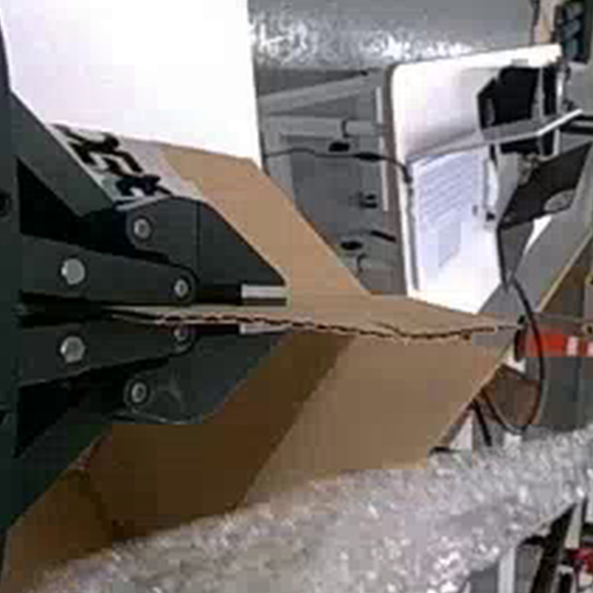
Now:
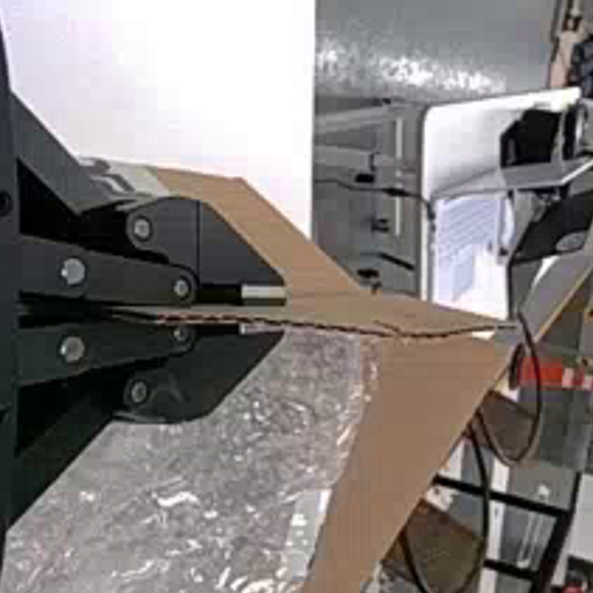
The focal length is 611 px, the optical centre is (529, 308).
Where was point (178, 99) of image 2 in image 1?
[92, 43]
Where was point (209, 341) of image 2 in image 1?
on the gripper
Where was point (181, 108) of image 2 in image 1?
[97, 53]
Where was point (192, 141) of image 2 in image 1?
[115, 91]
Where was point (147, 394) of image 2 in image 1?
on the gripper
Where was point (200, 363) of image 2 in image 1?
on the gripper
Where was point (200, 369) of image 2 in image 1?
on the gripper
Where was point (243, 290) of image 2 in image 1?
on the gripper
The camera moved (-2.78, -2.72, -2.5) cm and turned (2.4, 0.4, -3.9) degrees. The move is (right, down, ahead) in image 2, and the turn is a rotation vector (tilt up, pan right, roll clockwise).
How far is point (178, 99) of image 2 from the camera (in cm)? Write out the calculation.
Same point in image 1: (92, 43)
Lens distortion: too large to triangulate
Estimated depth ≈ 40.5 cm
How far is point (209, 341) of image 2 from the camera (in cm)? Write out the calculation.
Same point in image 1: it moves with the camera, so can't triangulate
Estimated depth ≈ 16.4 cm
